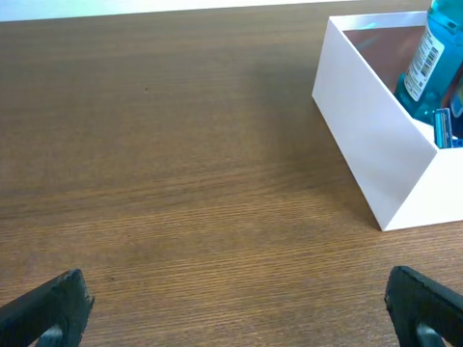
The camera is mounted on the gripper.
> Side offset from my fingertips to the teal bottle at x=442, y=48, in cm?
It comes to 17.0 cm to the right.
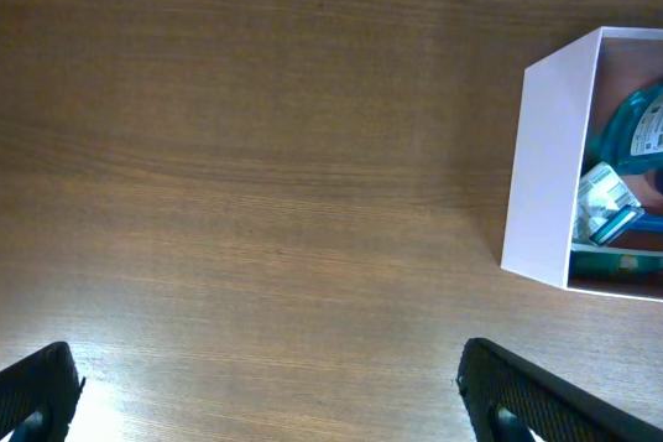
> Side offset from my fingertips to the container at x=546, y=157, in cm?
It comes to 22.4 cm to the right.
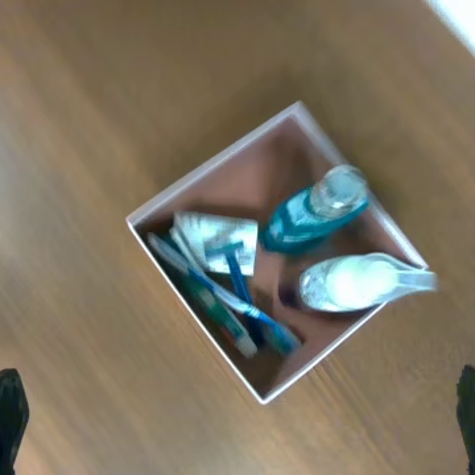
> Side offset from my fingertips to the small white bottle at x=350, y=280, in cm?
It comes to 9.2 cm to the right.
